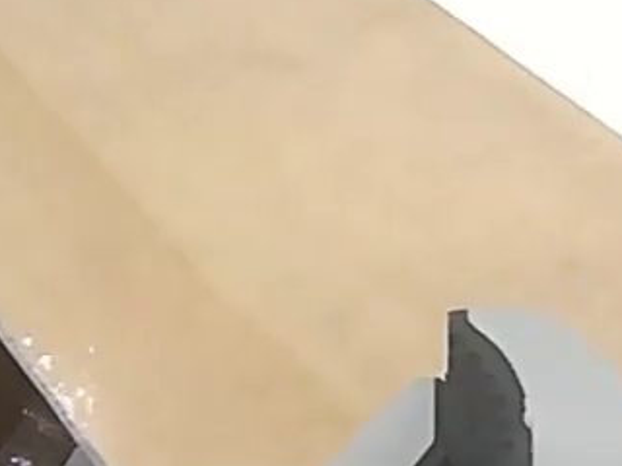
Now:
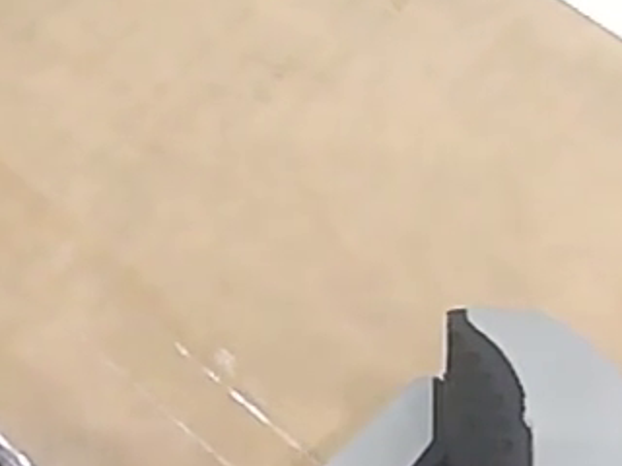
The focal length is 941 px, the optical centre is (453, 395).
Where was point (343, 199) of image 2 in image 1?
[293, 181]
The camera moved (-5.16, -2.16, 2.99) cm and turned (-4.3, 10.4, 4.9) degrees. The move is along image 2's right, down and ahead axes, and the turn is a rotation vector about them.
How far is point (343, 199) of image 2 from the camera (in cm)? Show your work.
In image 1: (293, 181)
Lens distortion: small
Without the rotation = (293, 181) rotated by (4.3, -10.4, -4.9) degrees = (82, 115)
Shift in x = 82 - 343 = -261 px
Pixels from centre = 82 - 453 = -371 px
Depth = (focal length × move right - pixels from centre × move ahead) / shift = (941 × (-5.16) - (-371) × 2.99) / (-261) = (-4855.56 - (-1109.29)) / (-261) = -3746.27 / (-261) = 14.4 cm
